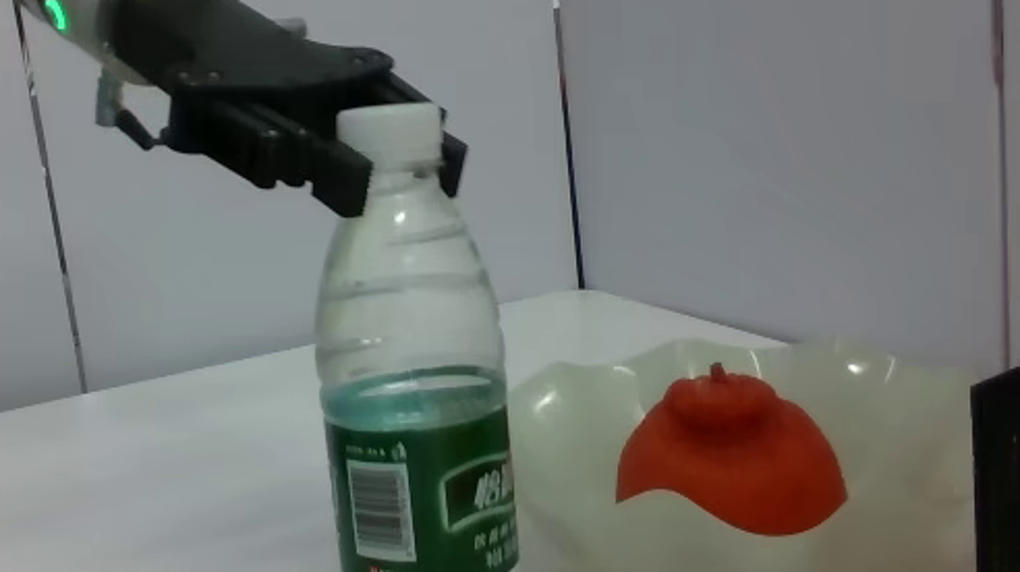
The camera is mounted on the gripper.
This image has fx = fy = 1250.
The width across the cap works out to 2 cm.
The distance from the camera to the bottle is 39 cm.
Judging by eye, the cap is 39 cm from the camera.
